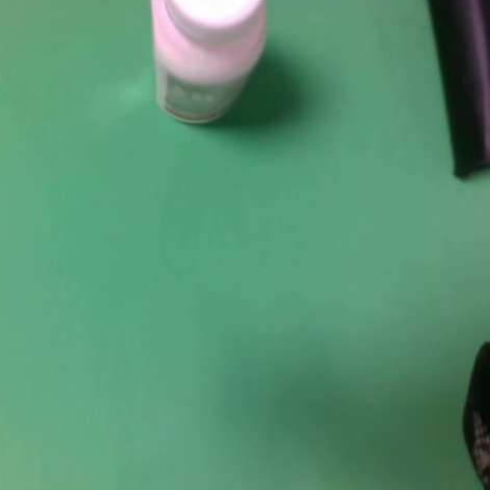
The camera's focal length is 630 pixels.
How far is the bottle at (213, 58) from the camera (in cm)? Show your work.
True span ≈ 4.9 cm
Edges: (155, 58), (259, 58)
Span in the image = 259 - 155 = 104 px
Depth = focal length * true span / span in the image = 630 * 4.9 / 104 = 29.7 cm
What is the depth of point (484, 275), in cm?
40.4
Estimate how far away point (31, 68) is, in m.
0.397
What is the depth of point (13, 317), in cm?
39.4
